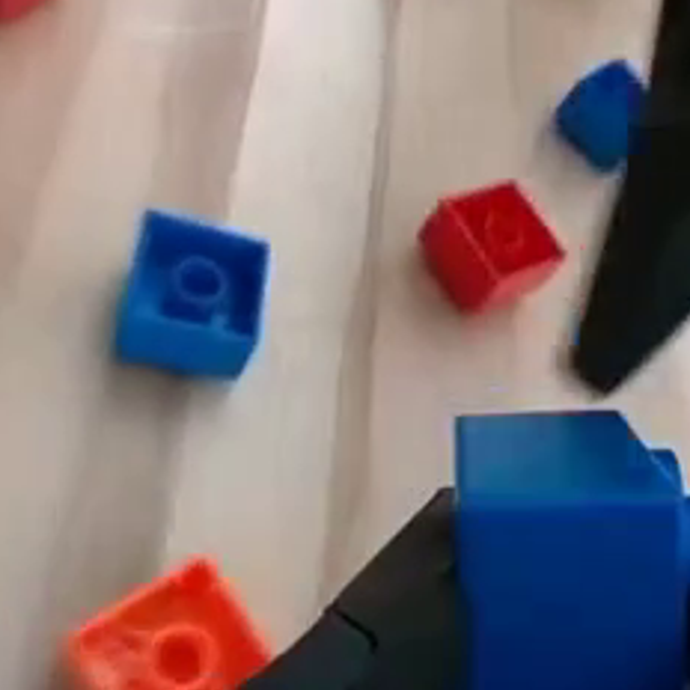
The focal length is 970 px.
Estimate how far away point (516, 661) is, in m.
0.080
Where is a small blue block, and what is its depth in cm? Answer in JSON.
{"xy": [191, 310], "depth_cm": 23.1}
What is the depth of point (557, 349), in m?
0.311
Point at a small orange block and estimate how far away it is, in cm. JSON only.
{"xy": [171, 649], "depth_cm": 19.0}
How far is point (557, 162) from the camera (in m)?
0.362
